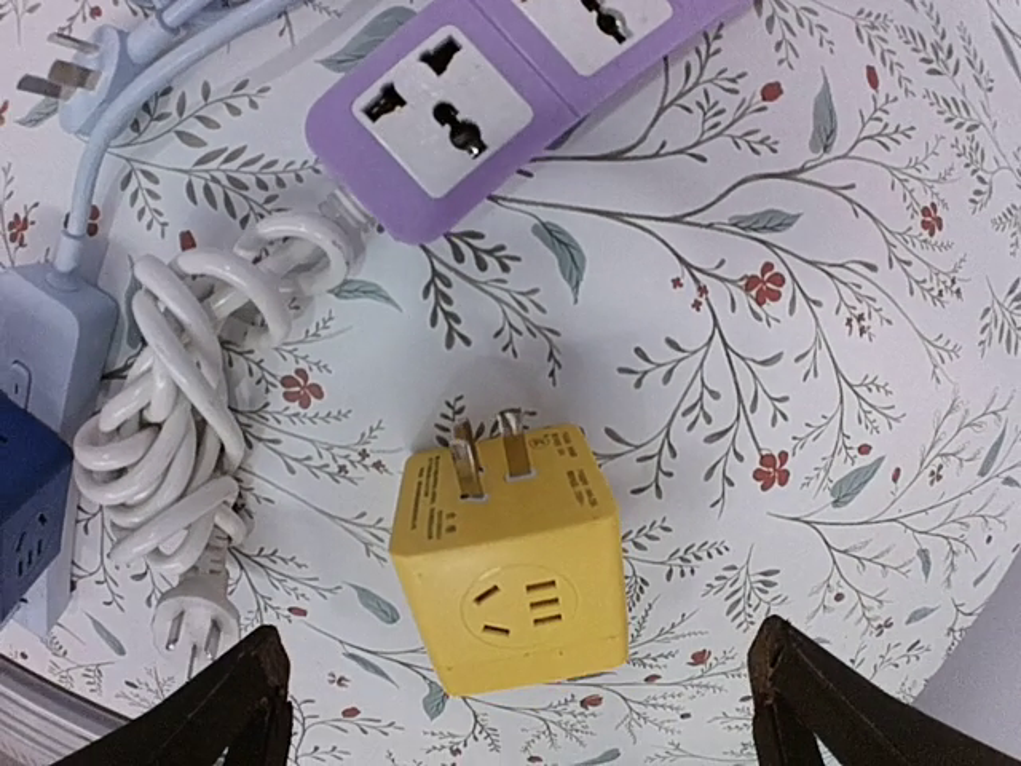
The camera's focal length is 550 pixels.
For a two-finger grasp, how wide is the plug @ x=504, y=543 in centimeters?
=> about 5.7 cm
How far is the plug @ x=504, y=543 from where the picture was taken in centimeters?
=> about 12.8 cm
